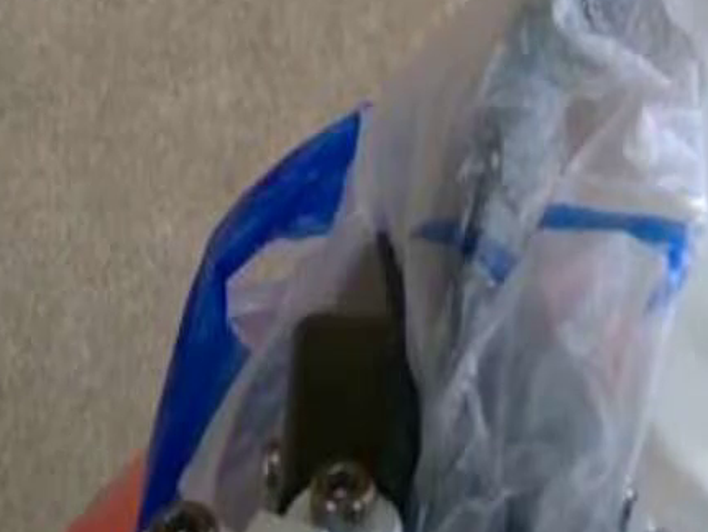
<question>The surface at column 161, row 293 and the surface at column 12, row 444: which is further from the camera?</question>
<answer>surface at column 161, row 293</answer>
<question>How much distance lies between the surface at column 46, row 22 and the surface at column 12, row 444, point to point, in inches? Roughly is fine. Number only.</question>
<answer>7</answer>
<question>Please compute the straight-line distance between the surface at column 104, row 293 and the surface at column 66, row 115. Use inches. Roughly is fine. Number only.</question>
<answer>3</answer>
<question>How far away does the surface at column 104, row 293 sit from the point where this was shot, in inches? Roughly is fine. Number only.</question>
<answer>18</answer>
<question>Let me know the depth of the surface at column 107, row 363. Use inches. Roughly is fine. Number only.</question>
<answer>18</answer>
